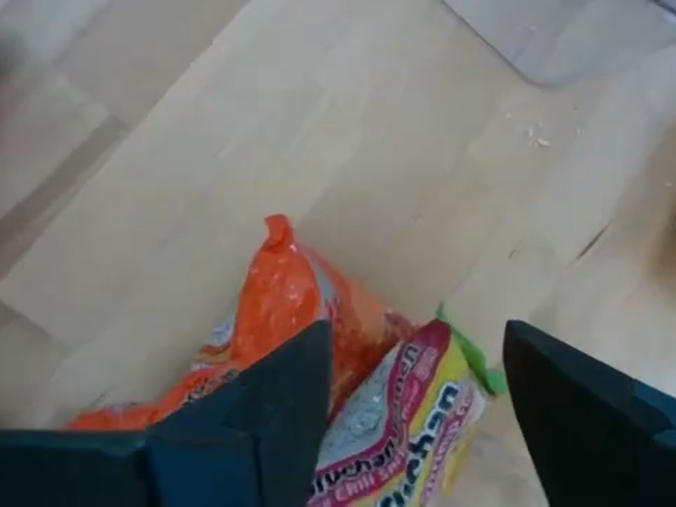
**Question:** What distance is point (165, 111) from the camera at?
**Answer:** 23.4 centimeters

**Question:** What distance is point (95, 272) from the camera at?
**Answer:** 23.2 centimeters

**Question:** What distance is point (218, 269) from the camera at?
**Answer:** 24.0 centimeters

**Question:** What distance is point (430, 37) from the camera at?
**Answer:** 25.0 centimeters

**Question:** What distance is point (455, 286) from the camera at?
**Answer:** 25.6 centimeters

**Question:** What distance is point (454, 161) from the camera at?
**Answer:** 25.4 centimeters

